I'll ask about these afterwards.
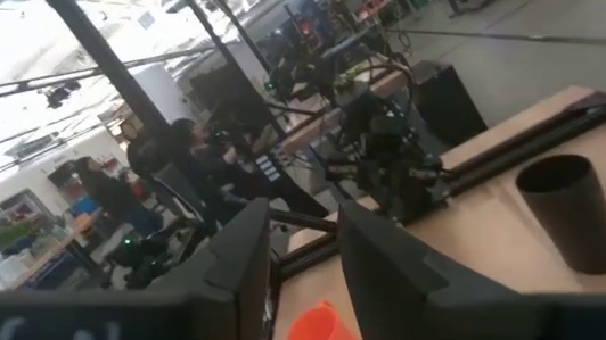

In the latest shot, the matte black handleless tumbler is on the right.
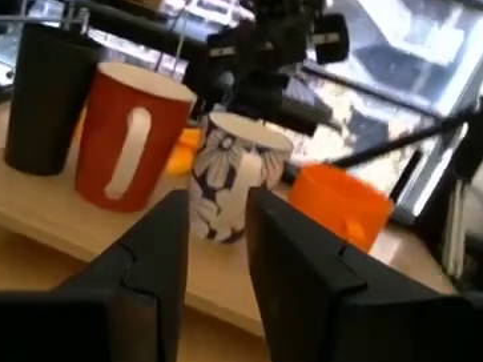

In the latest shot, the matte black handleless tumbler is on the left.
